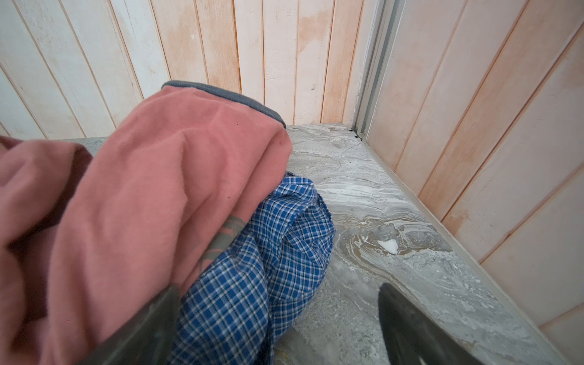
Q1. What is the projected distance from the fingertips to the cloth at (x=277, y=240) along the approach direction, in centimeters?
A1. I'd say 4.5 cm.

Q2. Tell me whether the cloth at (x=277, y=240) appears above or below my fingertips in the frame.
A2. The cloth at (x=277, y=240) appears above the fingertips in the frame.

